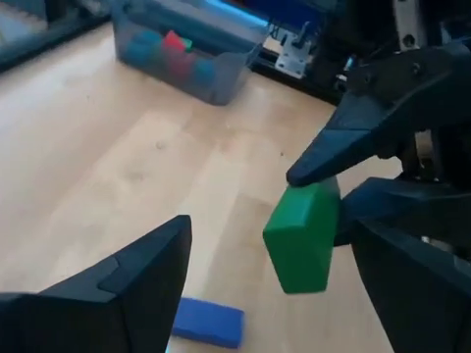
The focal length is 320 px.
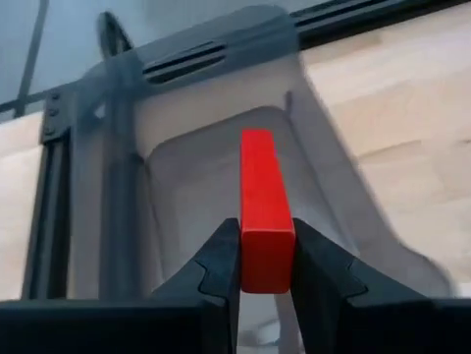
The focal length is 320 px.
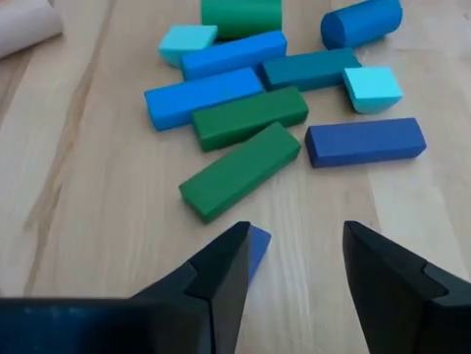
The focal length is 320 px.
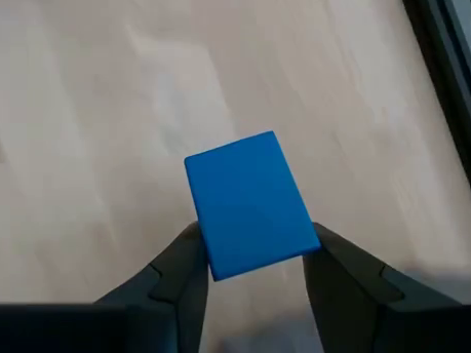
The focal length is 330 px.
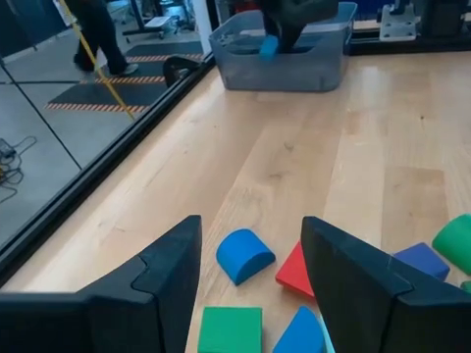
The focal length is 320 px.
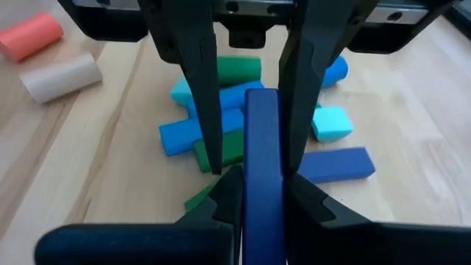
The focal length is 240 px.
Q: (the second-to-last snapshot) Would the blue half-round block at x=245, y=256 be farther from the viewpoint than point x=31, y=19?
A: No
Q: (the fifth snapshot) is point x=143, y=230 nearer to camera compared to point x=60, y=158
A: Yes
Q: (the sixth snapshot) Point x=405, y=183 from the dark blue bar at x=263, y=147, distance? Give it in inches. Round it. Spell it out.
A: Seven inches
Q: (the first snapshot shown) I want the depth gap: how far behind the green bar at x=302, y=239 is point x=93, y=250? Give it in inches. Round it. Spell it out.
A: Six inches
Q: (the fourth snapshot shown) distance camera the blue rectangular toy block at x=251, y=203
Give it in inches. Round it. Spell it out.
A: Four inches
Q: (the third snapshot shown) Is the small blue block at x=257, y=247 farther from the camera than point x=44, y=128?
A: No
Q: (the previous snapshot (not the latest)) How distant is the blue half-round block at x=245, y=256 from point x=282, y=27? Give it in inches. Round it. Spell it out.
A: Twelve inches
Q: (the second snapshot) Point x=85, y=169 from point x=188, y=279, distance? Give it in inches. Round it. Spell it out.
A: Eight inches
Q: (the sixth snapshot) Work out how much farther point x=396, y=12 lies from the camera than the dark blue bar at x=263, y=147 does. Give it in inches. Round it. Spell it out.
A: One inch
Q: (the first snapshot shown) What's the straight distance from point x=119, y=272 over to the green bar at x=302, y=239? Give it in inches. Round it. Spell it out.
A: Two inches
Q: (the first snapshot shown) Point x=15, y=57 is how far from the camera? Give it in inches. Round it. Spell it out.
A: Fifteen inches
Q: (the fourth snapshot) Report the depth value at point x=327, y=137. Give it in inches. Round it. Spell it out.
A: Nine inches
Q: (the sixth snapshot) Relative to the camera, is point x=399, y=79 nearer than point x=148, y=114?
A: No
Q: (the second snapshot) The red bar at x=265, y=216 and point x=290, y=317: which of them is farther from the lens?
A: Point x=290, y=317
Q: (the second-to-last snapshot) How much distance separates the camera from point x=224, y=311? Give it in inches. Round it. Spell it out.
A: Eight inches
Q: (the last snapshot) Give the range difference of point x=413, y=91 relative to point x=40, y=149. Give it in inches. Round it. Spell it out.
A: Four inches
